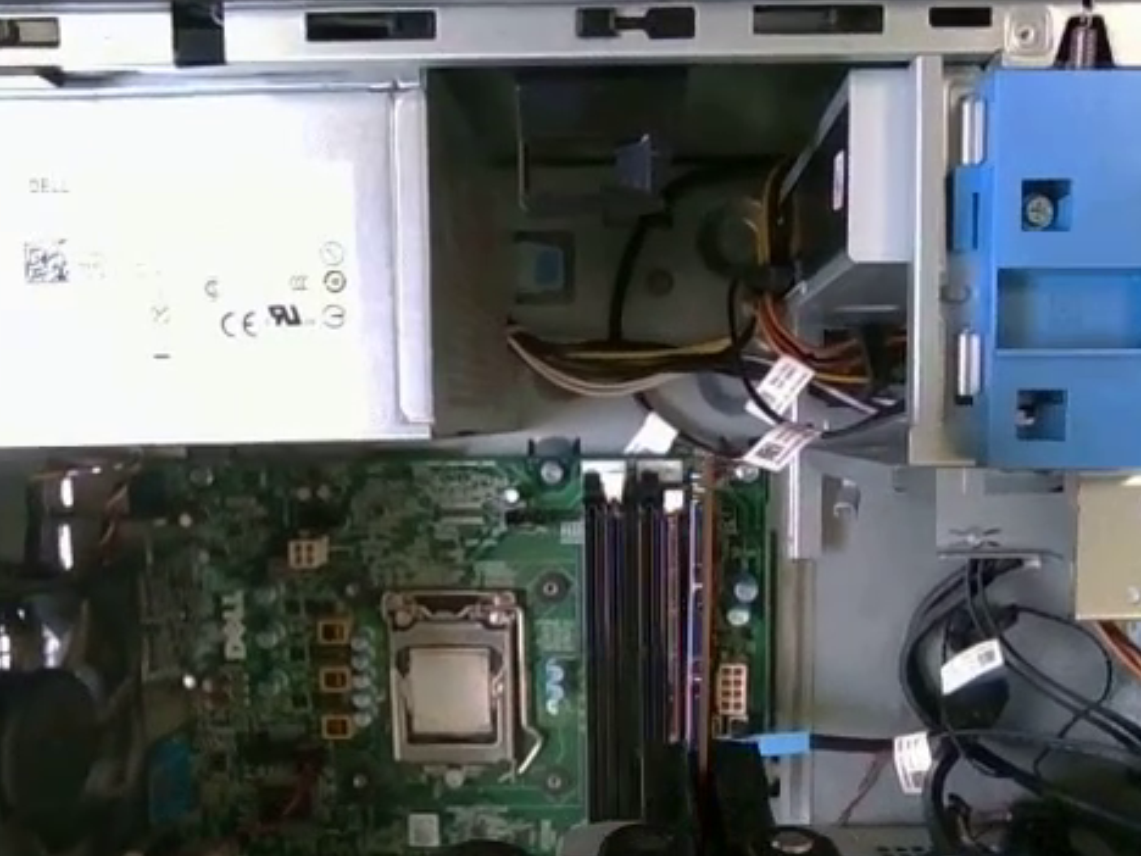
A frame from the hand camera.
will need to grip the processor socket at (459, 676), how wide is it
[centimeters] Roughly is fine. 5 centimeters, roughly.
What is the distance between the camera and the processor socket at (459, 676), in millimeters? It's about 363 millimeters away.
